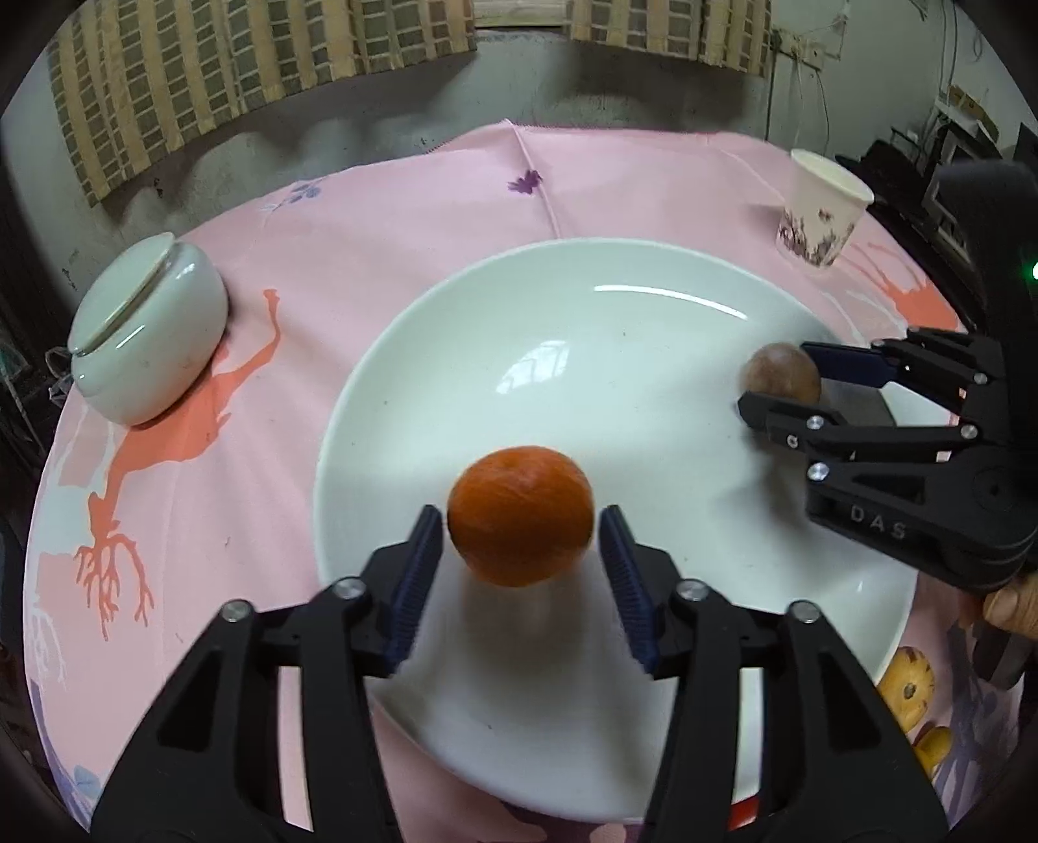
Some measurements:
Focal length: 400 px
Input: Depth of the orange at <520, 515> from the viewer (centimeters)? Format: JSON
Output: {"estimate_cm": 9.4}
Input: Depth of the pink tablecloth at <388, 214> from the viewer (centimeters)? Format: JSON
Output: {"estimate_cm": 26.7}
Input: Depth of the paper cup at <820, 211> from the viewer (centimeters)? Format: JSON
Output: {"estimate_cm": 19.3}
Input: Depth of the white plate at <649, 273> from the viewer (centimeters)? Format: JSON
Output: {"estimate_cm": 19.9}
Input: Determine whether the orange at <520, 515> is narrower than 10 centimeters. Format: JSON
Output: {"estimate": true}
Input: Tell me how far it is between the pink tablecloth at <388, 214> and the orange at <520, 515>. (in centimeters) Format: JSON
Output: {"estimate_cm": 26.5}
